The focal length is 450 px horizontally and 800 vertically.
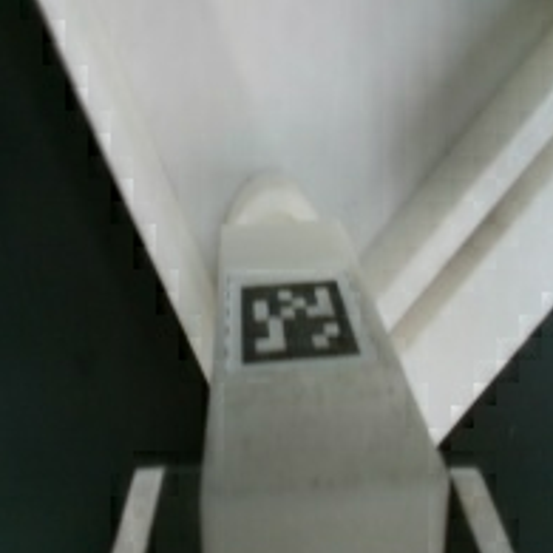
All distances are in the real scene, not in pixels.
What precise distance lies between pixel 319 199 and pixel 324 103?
0.02m

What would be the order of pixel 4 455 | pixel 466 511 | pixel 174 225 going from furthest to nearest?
pixel 4 455
pixel 174 225
pixel 466 511

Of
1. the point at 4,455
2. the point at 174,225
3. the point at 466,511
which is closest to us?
the point at 466,511

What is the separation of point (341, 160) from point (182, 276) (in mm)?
59

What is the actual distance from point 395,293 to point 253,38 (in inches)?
2.52

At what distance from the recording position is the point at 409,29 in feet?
0.49

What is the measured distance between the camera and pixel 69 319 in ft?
0.50

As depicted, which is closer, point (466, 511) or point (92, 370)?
point (466, 511)

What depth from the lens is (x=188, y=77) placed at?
145 millimetres

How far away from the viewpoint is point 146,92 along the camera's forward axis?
144 millimetres

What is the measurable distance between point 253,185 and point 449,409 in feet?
0.24

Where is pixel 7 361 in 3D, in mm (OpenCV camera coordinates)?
(-91, 16, 152)

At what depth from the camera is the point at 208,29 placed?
14.3 cm

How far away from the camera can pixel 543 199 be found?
133 millimetres

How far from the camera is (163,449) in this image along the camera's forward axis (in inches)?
6.33

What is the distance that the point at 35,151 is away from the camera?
0.472 ft

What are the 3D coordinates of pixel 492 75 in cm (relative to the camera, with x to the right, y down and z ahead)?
(7.3, -3.9, 15.3)

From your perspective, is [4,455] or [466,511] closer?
[466,511]

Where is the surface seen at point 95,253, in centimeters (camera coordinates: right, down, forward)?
(-6.1, -0.4, 15.0)

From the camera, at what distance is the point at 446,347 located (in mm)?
137

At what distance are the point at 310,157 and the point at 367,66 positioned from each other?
2.5 cm

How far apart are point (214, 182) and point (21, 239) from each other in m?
0.06

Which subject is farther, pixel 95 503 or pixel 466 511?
pixel 95 503
